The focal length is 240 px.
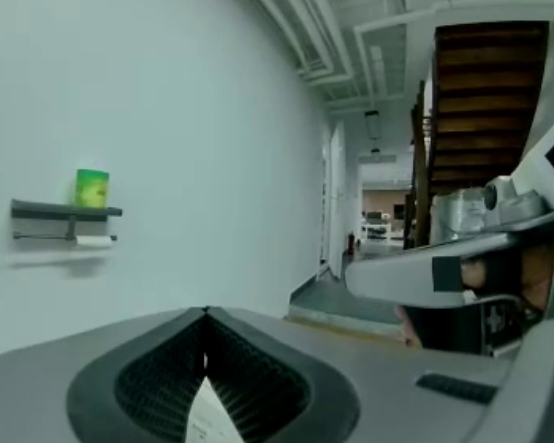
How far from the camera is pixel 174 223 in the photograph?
0.871 m

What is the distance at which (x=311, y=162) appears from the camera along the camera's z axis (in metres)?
2.602

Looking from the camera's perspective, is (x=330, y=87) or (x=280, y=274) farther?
(x=330, y=87)

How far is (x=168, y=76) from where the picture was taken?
2.524ft

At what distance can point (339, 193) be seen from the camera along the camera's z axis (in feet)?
10.516

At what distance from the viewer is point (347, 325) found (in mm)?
2023

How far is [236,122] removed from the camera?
4.061 feet

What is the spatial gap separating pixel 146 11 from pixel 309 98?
226.6cm

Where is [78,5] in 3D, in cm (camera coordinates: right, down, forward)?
(-56.8, -66.6, 37.7)

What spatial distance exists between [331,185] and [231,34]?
2.353 metres

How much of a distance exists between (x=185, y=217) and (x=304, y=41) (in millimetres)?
2193

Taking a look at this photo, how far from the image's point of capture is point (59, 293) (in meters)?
0.476

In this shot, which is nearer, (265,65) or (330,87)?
(265,65)

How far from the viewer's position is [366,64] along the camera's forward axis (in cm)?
227.3

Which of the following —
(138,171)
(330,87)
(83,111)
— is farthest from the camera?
(330,87)

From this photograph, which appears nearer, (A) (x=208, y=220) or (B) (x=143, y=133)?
(B) (x=143, y=133)

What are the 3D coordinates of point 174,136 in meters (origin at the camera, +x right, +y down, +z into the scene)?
(-0.392, -0.333, 0.834)

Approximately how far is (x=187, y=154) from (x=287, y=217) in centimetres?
118.3

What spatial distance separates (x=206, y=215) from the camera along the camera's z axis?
1.049 meters

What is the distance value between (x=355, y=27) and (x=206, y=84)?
162.0 cm

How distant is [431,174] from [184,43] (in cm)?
383.5

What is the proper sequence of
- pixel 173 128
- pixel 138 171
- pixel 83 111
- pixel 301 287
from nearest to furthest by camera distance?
pixel 83 111
pixel 138 171
pixel 173 128
pixel 301 287

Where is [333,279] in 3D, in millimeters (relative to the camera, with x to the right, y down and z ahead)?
(747, 759, 3244)
